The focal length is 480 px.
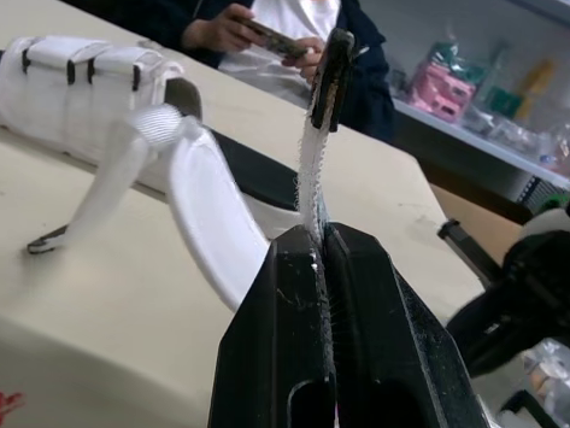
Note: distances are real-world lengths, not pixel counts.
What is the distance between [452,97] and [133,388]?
1.567 m

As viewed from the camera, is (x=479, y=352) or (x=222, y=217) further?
(x=479, y=352)

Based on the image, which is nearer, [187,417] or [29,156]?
[187,417]

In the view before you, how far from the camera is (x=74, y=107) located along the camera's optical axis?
0.958 ft

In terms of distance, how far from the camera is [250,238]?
0.167m

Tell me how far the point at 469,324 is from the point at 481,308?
0.036 ft

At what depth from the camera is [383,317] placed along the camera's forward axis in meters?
0.066

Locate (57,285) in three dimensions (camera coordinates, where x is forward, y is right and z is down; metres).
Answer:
(0.209, -0.102, 0.032)

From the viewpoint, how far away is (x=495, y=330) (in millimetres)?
232

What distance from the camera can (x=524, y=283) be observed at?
0.236 meters

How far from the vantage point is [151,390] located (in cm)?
18.5

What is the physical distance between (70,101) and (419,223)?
34.8 cm

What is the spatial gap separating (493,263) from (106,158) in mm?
213

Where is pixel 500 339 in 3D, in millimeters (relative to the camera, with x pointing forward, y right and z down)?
(231, 104, 60)

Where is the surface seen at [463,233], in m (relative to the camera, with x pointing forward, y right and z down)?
(0.279, 0.104, 0.011)

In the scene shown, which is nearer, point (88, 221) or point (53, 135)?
point (88, 221)

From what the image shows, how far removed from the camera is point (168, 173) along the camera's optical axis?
153mm

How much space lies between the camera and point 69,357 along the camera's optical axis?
180mm

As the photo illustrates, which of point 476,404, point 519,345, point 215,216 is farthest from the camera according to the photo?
point 519,345

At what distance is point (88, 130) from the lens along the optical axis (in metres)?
0.296

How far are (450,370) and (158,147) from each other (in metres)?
0.131

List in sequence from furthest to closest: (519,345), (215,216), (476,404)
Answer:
(519,345), (215,216), (476,404)

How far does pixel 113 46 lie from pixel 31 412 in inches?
9.20
